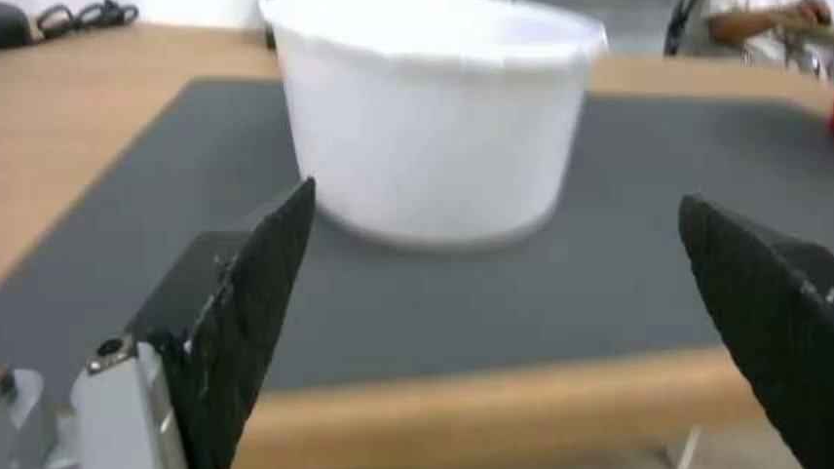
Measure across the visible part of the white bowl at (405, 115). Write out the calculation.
Real size ≈ 18.5 cm
Opposite edges: (287, 106), (575, 129)
Size in the image = √((575 − 287)² + (129 − 106)²) = 289 px
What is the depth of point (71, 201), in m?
0.304
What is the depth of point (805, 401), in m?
0.085
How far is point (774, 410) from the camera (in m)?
0.093
